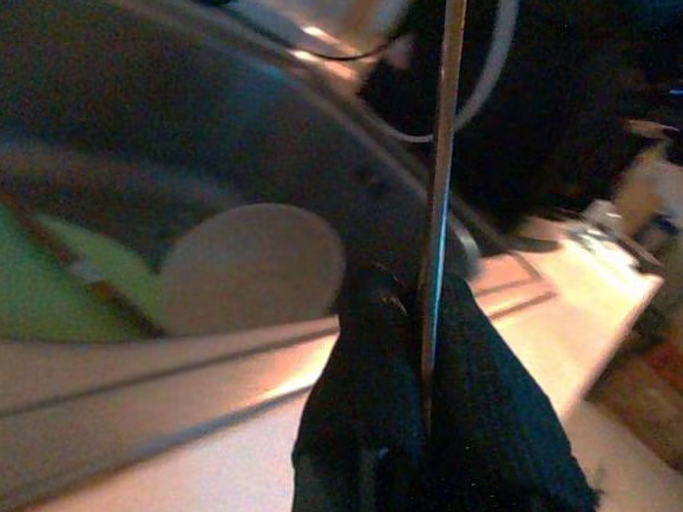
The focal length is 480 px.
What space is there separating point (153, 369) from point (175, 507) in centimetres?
4.2

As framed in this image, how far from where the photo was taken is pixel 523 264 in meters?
0.43

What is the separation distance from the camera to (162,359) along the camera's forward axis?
154 mm

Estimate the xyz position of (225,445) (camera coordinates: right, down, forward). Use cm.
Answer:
(-3.5, 5.8, 14.5)

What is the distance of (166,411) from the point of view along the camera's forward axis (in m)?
0.14

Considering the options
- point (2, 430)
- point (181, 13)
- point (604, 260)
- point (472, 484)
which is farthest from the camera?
point (604, 260)

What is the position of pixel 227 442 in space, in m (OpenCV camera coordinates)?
(-0.035, 0.057, 0.146)

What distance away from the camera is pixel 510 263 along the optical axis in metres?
0.42

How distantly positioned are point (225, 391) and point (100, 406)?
3.9cm

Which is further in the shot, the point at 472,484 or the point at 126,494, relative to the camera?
the point at 126,494

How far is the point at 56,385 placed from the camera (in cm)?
13.0

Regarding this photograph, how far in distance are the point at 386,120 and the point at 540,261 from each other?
251 millimetres

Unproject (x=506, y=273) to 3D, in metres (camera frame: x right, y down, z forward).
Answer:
(0.140, 0.015, 0.397)

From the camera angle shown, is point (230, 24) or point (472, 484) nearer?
point (472, 484)

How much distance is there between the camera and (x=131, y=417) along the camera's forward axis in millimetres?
134

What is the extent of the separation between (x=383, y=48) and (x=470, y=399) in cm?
58.2

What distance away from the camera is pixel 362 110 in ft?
1.86

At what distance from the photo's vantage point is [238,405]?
15.8 cm

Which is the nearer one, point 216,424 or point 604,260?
point 216,424

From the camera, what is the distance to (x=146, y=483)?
0.12 metres

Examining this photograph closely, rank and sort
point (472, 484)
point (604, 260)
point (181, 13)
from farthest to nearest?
point (604, 260) > point (181, 13) > point (472, 484)

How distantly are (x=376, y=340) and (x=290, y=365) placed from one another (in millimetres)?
122

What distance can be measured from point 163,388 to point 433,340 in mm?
105
